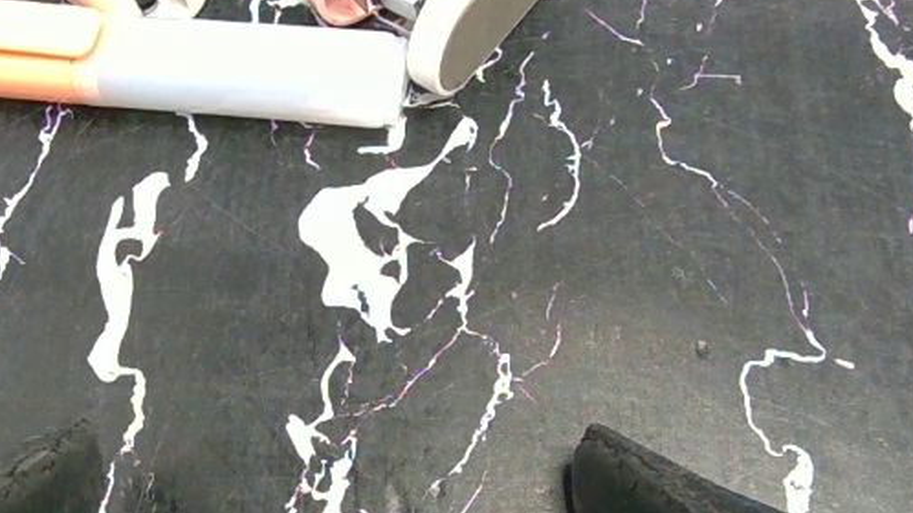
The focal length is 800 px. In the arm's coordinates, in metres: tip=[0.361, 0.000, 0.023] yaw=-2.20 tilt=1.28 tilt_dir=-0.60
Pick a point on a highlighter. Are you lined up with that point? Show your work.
Highlighter: at (21, 50)
Where the gripper would land if lowered straight down: (341, 455)
Error right in the picture ~ -0.075 m
Error up in the picture ~ 0.094 m
Picture right, in the arm's axes = (cos(yaw), sin(yaw)) = (cos(-2.20), sin(-2.20)) = (-0.589, -0.808)
Picture up, in the arm's axes = (-sin(yaw), cos(yaw)) = (0.808, -0.589)
Move = error right * picture right + error up * picture up = -0.075 * (-0.589, -0.808) + 0.094 * (0.808, -0.589) = (0.120, 0.005) m
Target = tip + move = (0.361, 0.000) + (0.120, 0.005) = (0.481, 0.005) m
Distance to move = sqrt(0.120**2 + 0.005**2) = 0.120 m
Lined up (within 0.02 m)? 0.120 >= 0.02, so no
